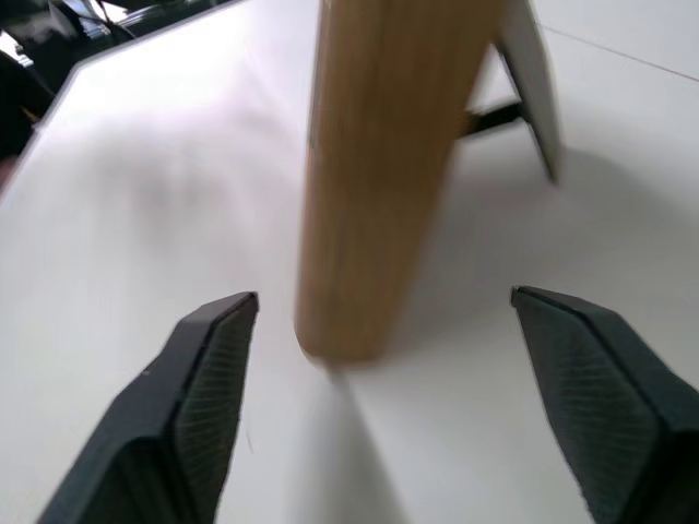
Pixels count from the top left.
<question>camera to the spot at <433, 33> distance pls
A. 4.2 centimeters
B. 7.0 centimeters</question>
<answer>B</answer>
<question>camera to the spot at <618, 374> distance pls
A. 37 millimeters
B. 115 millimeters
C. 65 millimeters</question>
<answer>C</answer>
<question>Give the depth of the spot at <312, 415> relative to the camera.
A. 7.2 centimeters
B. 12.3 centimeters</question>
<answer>B</answer>
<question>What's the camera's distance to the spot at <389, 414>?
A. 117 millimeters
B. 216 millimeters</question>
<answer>A</answer>
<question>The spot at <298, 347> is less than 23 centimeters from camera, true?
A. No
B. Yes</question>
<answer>B</answer>
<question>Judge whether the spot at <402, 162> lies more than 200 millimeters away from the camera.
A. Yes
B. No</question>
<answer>B</answer>
